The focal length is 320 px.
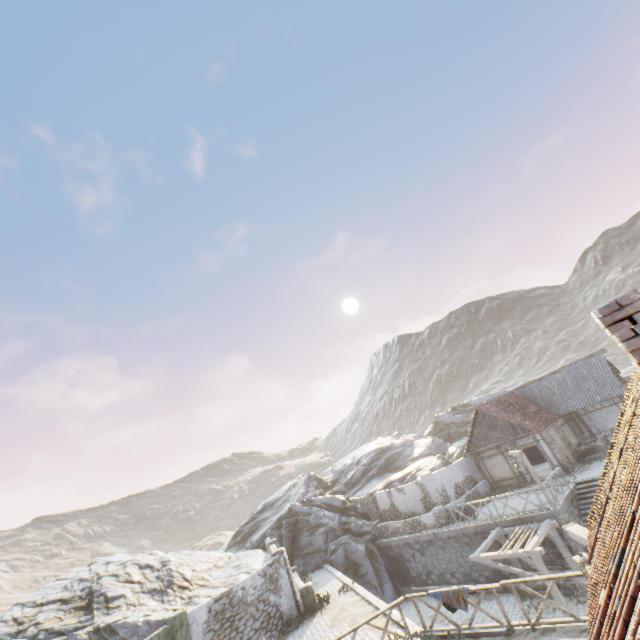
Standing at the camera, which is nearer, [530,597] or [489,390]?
[530,597]

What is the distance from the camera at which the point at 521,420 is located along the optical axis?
22703 millimetres

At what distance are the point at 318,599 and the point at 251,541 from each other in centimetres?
1536

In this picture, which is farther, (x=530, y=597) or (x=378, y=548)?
(x=378, y=548)

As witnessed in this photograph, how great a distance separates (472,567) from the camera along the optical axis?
19.3 metres

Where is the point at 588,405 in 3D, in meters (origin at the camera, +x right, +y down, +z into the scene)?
(19.74, 6.29, 23.53)

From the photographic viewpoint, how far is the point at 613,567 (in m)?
3.63

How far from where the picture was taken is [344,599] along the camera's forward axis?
54.7 feet

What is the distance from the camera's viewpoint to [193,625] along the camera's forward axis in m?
13.6

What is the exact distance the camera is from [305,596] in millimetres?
16984

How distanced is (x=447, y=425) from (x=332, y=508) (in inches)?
875

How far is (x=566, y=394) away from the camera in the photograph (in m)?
25.3

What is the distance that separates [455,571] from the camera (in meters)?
20.0

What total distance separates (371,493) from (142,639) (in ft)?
57.8

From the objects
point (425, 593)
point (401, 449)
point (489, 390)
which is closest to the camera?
point (425, 593)

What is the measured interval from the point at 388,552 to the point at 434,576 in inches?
154

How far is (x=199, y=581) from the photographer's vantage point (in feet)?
68.6

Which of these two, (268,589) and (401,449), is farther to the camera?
(401,449)

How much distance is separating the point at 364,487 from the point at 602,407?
22396 millimetres

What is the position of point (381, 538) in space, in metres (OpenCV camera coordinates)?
(4.78, 16.97, 24.86)

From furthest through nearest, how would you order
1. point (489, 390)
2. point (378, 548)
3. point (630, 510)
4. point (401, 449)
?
point (489, 390) > point (401, 449) > point (378, 548) > point (630, 510)

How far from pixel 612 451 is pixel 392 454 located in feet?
115

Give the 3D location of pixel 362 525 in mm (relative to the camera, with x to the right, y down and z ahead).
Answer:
(3482, 16837, 26219)
